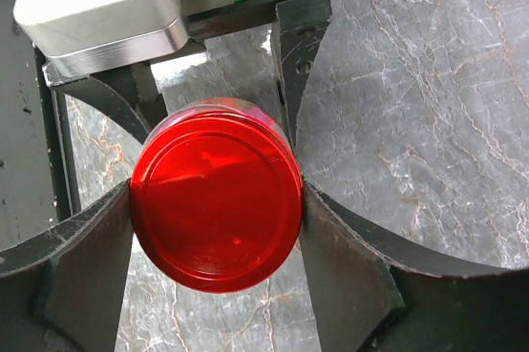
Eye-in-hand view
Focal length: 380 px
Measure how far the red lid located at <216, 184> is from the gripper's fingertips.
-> 2.0 centimeters
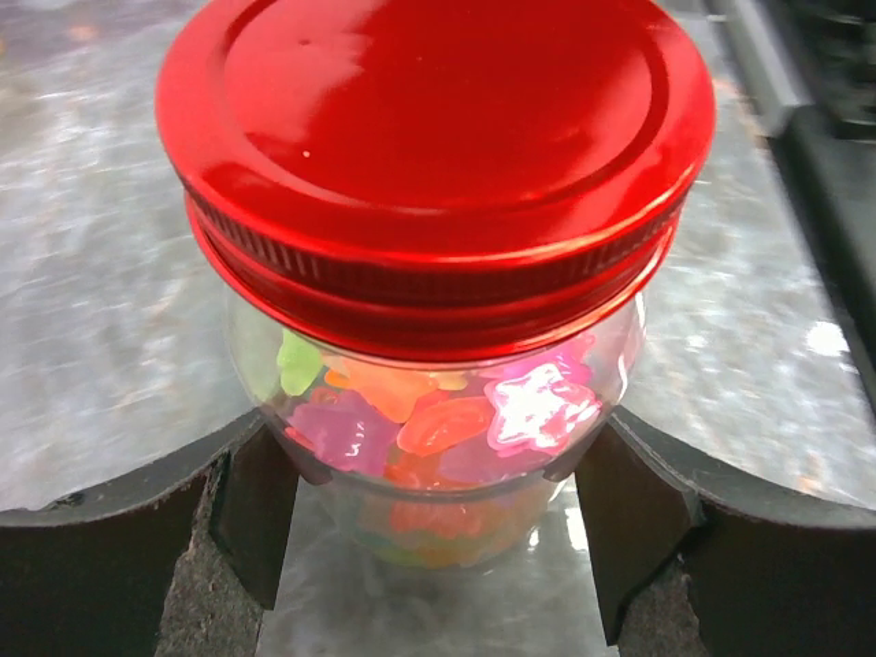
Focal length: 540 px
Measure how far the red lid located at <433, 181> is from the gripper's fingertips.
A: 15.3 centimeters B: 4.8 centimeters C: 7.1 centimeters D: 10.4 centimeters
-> D: 10.4 centimeters
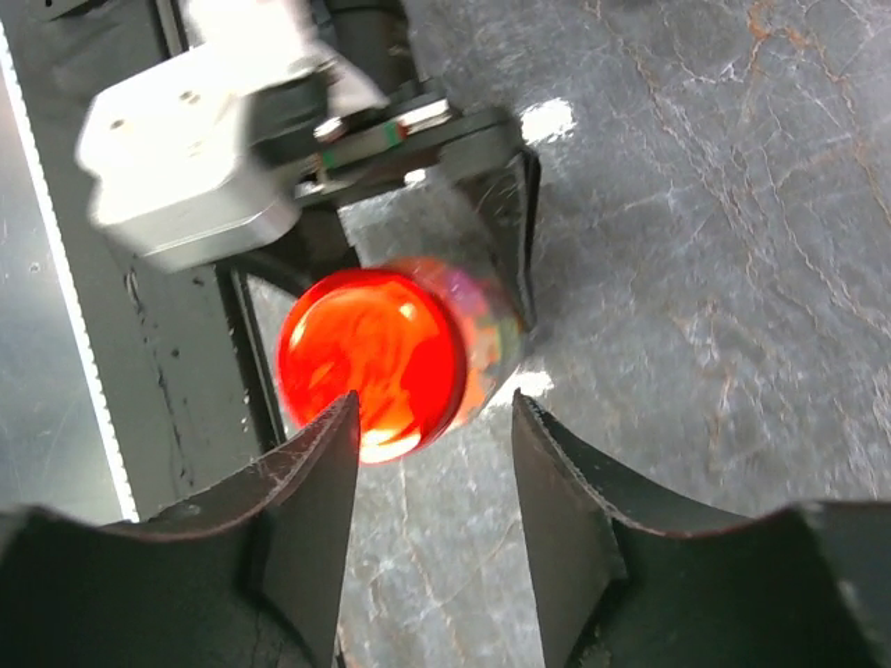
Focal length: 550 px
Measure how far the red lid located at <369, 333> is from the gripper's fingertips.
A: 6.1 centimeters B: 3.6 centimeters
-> B: 3.6 centimeters
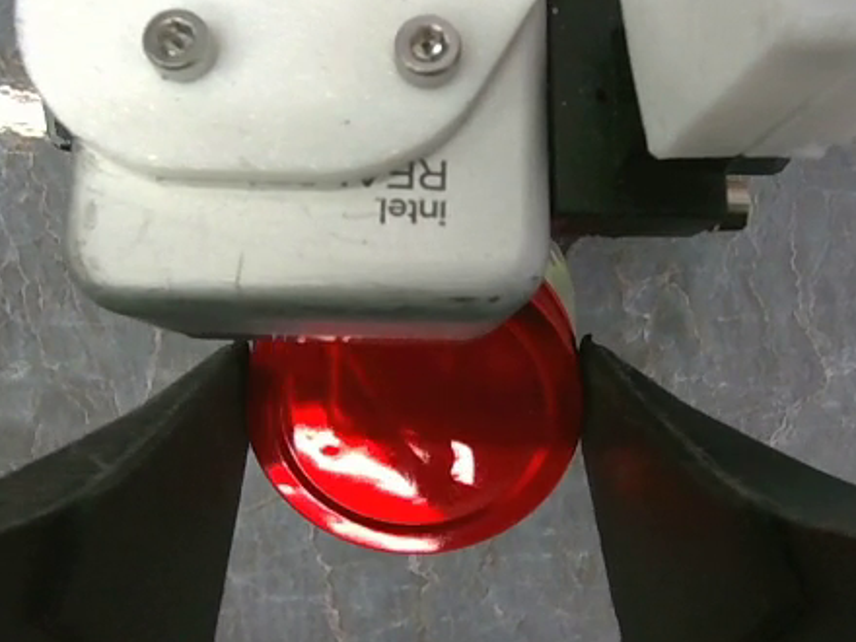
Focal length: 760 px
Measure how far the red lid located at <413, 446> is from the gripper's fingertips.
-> 1.6 centimeters
